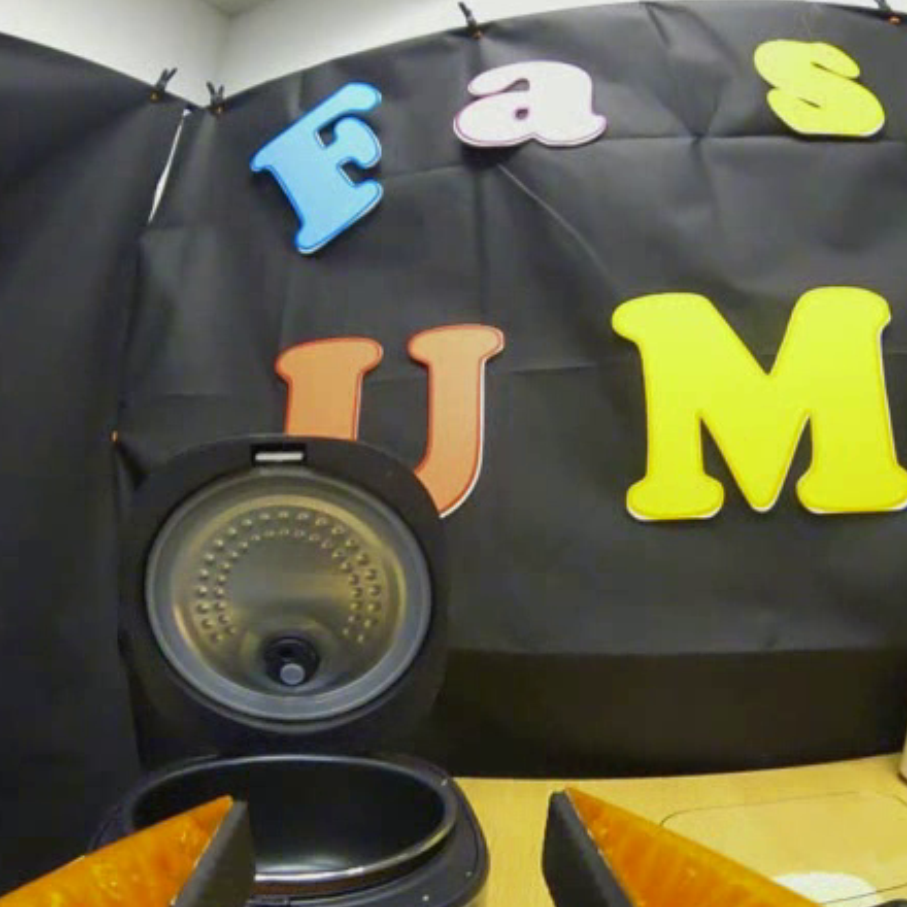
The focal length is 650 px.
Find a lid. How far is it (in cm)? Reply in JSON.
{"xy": [281, 588], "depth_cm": 42.0}
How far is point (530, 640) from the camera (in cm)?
70.5
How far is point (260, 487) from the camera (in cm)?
39.3
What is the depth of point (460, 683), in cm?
73.0
